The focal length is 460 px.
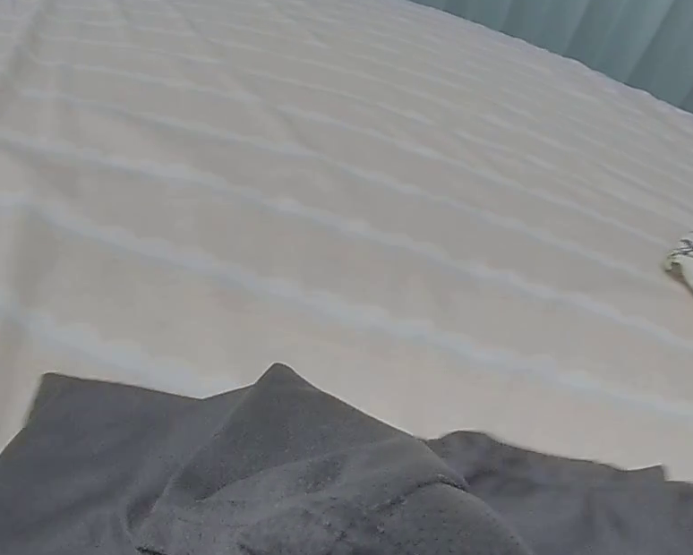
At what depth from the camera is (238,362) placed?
0.24m

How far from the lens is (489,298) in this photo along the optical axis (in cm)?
30.3

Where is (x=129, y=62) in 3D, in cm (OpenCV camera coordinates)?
(-24.9, -24.6, 51.0)

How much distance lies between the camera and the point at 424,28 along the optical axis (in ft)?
2.79

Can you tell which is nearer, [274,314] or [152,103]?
[274,314]

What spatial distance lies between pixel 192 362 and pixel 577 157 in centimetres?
50.1

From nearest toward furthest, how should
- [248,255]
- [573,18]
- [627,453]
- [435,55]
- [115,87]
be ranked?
1. [627,453]
2. [248,255]
3. [115,87]
4. [435,55]
5. [573,18]

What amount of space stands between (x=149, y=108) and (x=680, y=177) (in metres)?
0.69

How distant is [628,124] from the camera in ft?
2.33

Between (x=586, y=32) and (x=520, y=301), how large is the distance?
1325 millimetres

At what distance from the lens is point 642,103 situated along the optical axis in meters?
0.88

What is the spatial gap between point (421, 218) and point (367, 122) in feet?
0.53

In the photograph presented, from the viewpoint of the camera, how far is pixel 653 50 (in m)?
1.18

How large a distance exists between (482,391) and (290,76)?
0.43 metres

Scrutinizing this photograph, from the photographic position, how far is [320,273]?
0.977 ft

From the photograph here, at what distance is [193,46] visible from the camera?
0.57 m

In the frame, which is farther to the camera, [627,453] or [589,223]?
[589,223]

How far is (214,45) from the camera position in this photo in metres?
0.58

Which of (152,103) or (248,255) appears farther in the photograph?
(152,103)

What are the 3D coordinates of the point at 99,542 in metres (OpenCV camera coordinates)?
(-0.097, 0.092, 0.150)

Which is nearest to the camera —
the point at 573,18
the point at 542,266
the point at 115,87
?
the point at 542,266

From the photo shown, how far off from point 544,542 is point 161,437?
166 mm

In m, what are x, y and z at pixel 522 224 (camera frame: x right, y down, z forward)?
(0.147, -0.049, 0.383)
